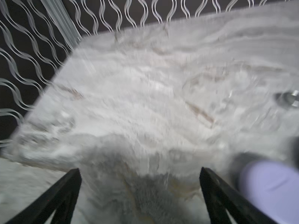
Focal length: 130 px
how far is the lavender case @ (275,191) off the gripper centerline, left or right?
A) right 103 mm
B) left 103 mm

A

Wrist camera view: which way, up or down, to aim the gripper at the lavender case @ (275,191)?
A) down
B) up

A

